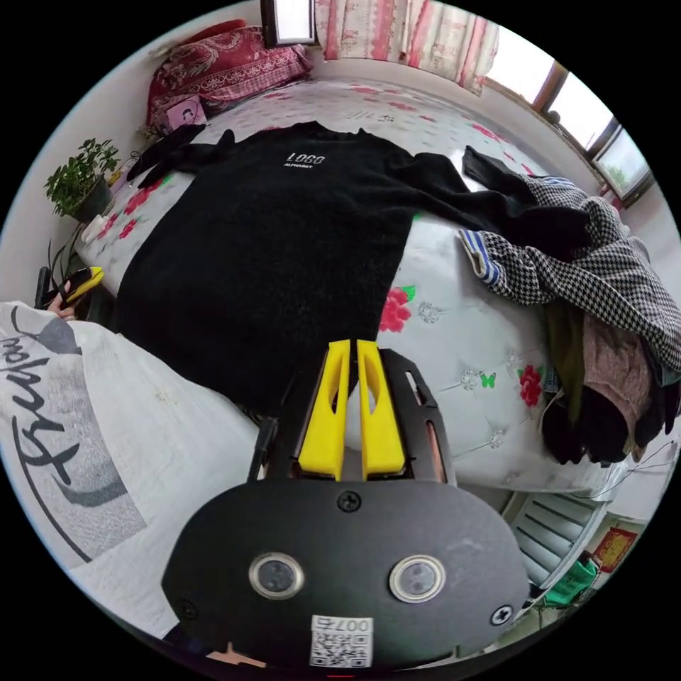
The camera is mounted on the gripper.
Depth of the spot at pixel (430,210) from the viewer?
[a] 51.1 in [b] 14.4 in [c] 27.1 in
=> b
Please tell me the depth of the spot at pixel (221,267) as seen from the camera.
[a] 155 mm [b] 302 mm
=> b
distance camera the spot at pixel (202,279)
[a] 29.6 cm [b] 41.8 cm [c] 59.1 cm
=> a
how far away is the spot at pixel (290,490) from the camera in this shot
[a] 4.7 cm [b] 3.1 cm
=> a
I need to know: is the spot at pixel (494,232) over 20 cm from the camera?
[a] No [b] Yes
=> b
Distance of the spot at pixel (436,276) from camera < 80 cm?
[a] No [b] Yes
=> b
